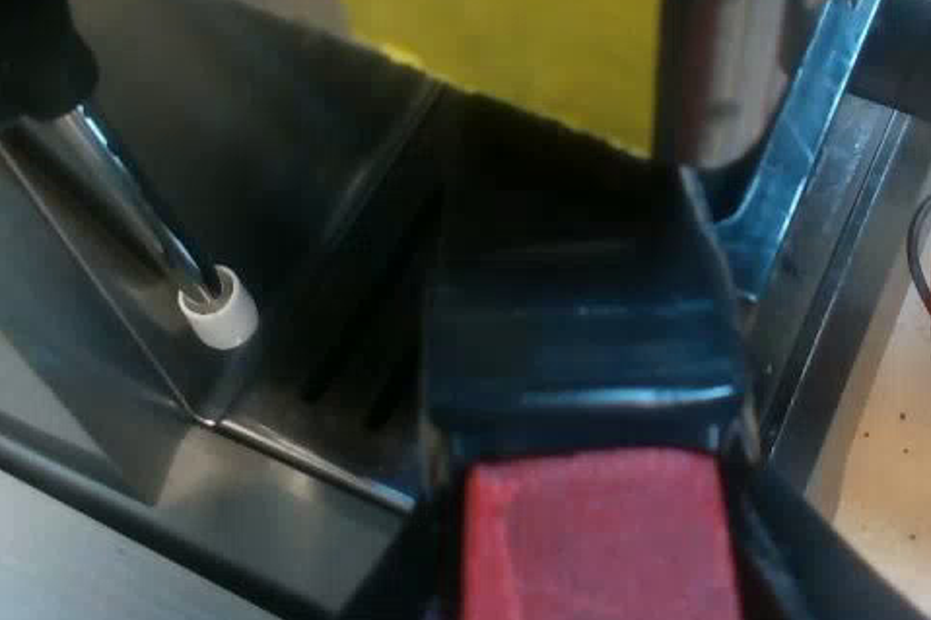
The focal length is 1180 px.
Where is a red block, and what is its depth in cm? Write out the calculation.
Position in the image: (597, 564)
Edges: (463, 584), (735, 584)
Size in the image = 735 - 463 = 272 px
Actual size ≈ 2.0 cm
Depth = focal length × actual size / size in the image = 1180 × 2.0 / 272 = 8.7 cm
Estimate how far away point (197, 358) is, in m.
0.25
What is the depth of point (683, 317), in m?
0.09
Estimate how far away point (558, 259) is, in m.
0.10
